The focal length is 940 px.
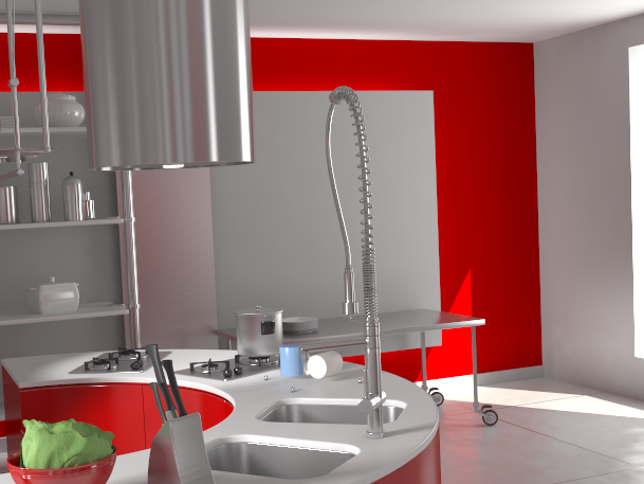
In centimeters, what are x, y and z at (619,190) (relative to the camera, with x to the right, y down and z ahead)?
(205, -36, 663)

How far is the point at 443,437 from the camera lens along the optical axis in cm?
576

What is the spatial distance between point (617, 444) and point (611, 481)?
715mm

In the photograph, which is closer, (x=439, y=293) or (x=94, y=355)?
(x=94, y=355)

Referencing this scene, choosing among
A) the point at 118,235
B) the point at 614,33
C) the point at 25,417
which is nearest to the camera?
the point at 25,417

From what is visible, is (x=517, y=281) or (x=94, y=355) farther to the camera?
(x=517, y=281)

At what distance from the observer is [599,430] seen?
5816 mm

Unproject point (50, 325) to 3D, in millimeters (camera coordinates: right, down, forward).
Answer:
(-1640, 504, 5570)

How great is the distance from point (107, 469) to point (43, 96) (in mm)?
768

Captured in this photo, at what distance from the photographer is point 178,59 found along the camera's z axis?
329 centimetres

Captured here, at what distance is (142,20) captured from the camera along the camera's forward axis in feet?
10.7

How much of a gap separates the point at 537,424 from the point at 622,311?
1.18m

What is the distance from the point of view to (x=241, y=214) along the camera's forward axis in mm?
6073

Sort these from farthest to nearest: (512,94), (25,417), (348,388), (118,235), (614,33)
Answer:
(512,94) > (614,33) > (118,235) > (25,417) > (348,388)

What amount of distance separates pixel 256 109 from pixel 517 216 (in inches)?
94.6

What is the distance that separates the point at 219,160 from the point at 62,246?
2546 millimetres

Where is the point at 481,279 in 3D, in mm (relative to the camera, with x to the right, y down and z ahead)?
(1214, 283, 7233)

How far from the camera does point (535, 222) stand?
7.43m

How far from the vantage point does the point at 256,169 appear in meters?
6.11

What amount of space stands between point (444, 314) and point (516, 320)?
1295 mm

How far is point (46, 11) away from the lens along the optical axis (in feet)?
16.9

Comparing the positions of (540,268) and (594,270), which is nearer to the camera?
(594,270)

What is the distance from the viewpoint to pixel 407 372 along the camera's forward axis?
22.9 ft
